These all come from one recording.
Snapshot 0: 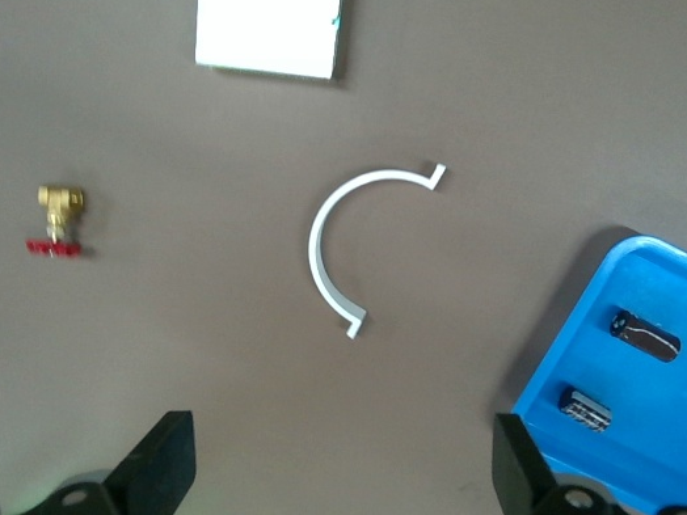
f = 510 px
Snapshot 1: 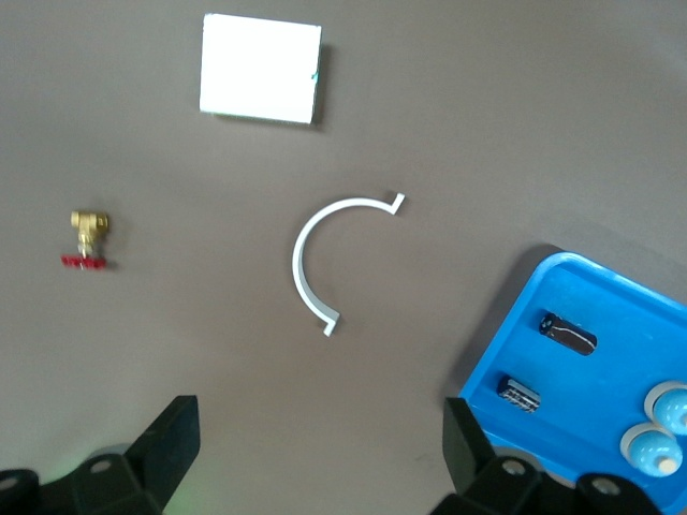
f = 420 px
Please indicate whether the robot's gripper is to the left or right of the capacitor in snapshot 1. left
